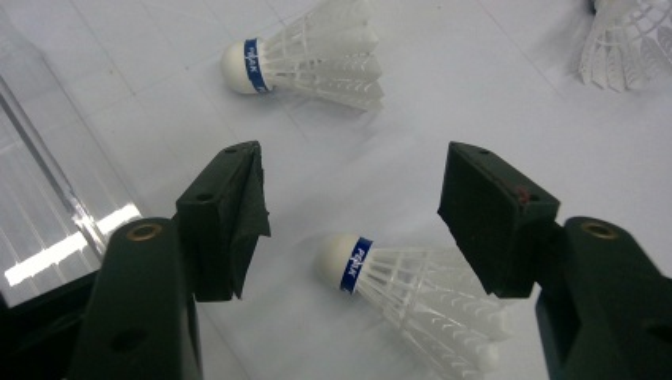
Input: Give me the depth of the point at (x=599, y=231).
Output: Around 7.5 centimetres.
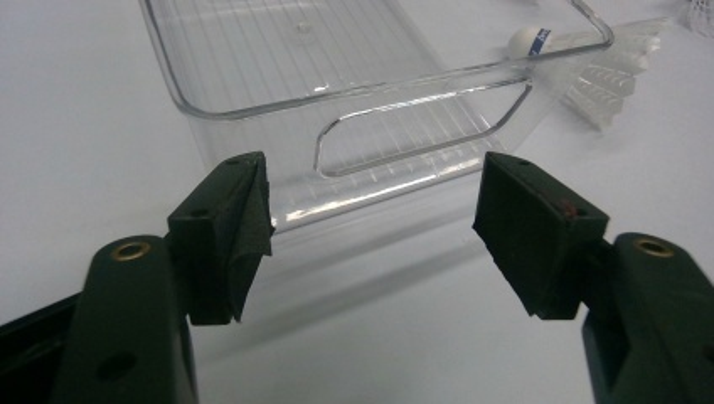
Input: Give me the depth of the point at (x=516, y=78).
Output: Around 12.8 centimetres.
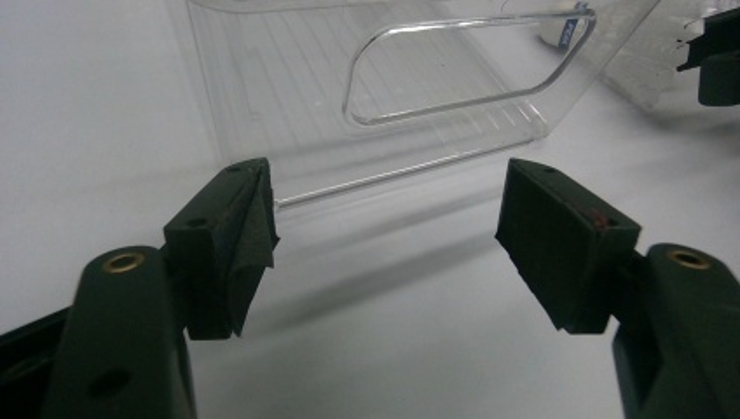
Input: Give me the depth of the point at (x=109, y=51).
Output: Around 16.6 centimetres.
